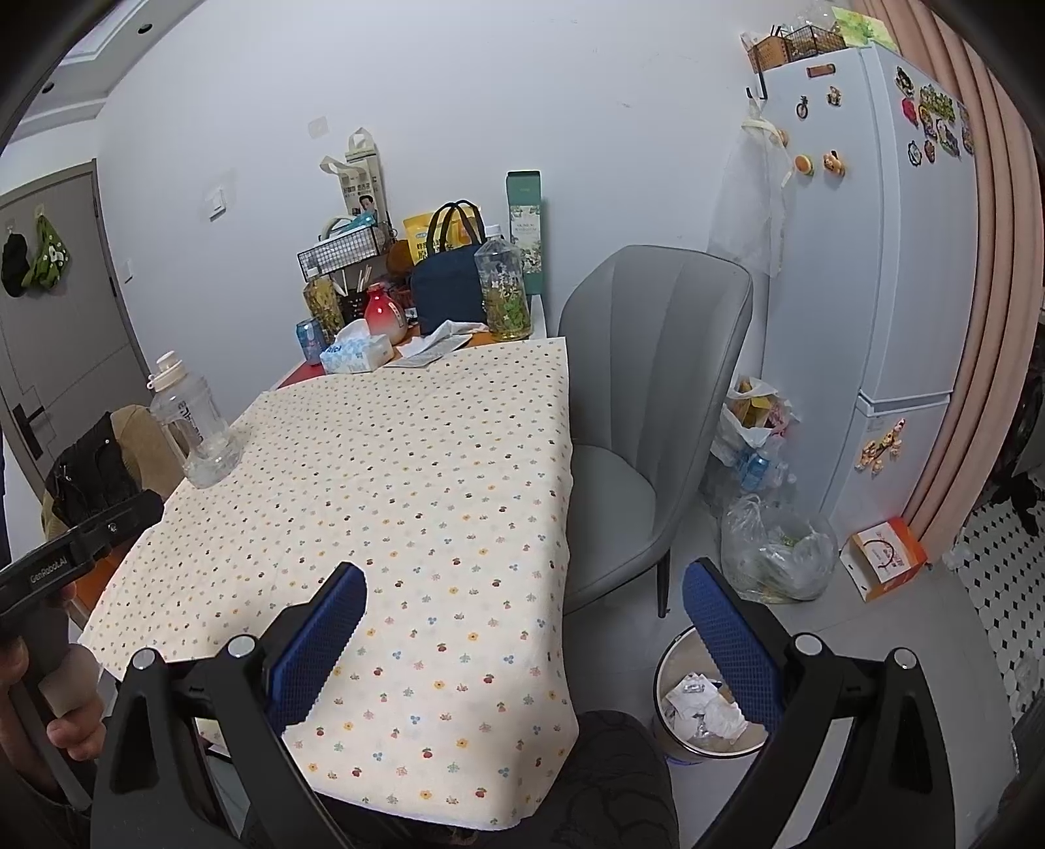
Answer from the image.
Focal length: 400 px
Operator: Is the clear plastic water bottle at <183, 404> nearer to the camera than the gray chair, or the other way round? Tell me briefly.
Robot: The clear plastic water bottle, by the look of it.
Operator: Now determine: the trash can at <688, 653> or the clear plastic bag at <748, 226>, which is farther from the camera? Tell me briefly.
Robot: I'd go with the clear plastic bag.
